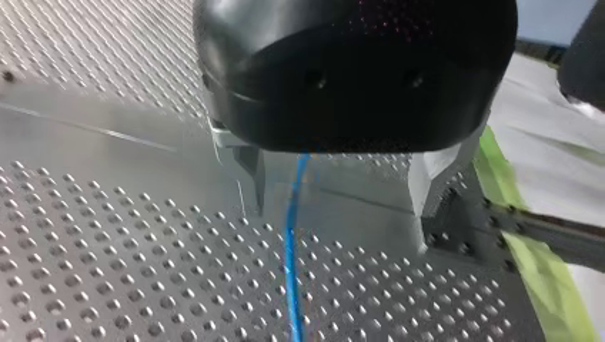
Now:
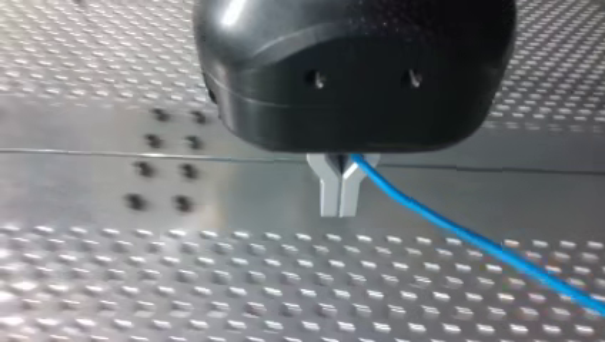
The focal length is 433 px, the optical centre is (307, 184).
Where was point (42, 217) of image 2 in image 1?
out of view
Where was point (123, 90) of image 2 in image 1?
out of view
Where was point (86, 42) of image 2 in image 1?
out of view
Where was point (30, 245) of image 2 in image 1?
out of view
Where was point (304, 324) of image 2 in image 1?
out of view
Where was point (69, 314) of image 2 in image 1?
out of view
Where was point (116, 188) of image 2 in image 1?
out of view
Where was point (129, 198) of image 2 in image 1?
out of view
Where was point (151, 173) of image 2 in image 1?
out of view
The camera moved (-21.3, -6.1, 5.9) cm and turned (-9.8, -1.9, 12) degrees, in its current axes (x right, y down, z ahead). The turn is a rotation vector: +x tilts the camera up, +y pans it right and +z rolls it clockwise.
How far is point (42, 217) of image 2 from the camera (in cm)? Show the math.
Match in image 1: out of view, so can't triangulate
Depth ≈ 27.5 cm
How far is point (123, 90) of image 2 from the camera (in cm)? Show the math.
Match in image 1: out of view, so can't triangulate
Depth ≈ 36.8 cm
